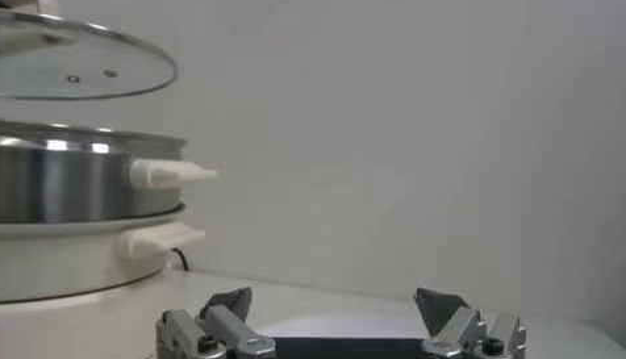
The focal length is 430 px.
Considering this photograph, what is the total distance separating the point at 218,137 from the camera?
73.0 centimetres

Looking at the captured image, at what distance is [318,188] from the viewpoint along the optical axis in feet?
2.29

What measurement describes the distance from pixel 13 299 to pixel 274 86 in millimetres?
488

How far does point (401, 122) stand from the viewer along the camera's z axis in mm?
670

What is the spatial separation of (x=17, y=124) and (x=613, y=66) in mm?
717

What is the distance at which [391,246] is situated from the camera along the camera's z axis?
68.1 cm

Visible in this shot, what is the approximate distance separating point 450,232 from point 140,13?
63.1cm

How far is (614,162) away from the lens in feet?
2.03

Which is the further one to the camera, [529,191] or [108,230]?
[529,191]

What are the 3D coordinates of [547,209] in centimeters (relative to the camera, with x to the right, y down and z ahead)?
(35.1, 4.5, 63.8)

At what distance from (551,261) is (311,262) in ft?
1.21

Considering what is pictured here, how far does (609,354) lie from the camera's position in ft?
1.67

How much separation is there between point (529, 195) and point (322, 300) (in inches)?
13.70

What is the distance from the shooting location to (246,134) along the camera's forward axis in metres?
0.72

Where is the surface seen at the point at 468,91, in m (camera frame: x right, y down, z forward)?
(0.234, -0.132, 0.649)

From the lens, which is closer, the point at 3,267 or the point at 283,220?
the point at 3,267

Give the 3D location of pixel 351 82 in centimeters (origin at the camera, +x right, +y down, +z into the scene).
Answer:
(6.1, -15.2, 68.2)

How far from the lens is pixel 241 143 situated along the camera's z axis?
2.368ft

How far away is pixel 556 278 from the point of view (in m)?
0.64

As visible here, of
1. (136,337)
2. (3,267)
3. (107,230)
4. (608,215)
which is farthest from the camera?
(608,215)

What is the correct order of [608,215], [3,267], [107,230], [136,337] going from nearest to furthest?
[3,267], [107,230], [136,337], [608,215]

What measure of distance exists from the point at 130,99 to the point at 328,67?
0.35 metres

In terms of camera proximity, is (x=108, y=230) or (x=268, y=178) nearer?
(x=108, y=230)
